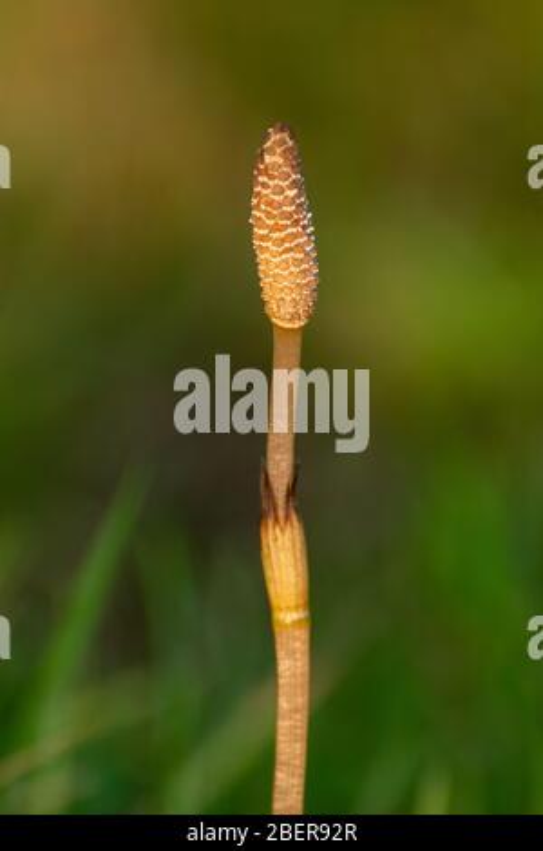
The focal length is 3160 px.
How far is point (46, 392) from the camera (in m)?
0.81
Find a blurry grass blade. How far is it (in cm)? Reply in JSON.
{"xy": [87, 598], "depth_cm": 57.0}
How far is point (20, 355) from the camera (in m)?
0.81
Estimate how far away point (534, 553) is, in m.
0.70
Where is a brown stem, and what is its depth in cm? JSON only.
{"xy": [286, 591], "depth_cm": 43.6}
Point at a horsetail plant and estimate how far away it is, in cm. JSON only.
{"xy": [279, 468], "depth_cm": 43.7}
